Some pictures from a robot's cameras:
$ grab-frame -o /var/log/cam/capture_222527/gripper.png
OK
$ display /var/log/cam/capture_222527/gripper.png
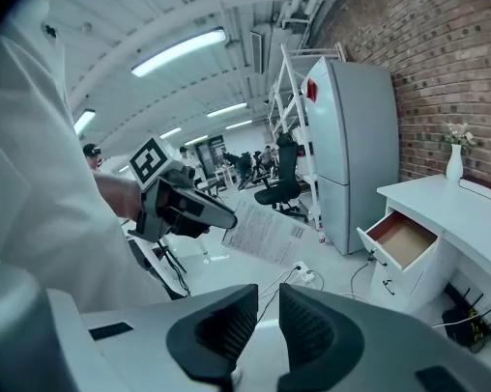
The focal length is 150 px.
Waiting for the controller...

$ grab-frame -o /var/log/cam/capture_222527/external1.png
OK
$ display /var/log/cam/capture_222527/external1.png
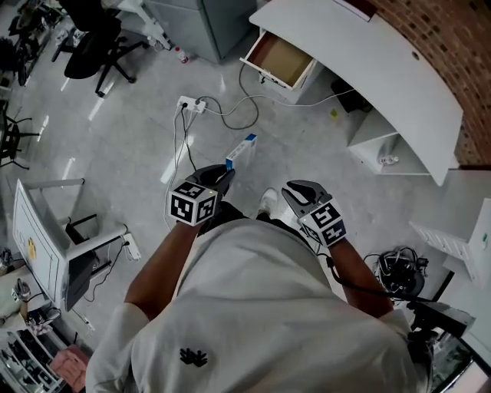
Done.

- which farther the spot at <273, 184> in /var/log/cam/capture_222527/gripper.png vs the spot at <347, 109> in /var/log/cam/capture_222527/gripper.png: The spot at <273, 184> in /var/log/cam/capture_222527/gripper.png.
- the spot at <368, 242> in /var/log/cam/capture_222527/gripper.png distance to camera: 54.0 cm.
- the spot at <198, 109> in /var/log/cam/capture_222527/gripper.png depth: 433.2 cm.
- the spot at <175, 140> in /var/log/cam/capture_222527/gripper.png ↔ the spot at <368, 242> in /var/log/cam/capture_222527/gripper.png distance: 616.3 cm.
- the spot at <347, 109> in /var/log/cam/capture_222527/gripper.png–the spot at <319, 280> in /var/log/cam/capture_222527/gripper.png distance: 135.1 cm.
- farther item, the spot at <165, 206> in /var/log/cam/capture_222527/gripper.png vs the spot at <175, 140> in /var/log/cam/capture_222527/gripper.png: The spot at <175, 140> in /var/log/cam/capture_222527/gripper.png.
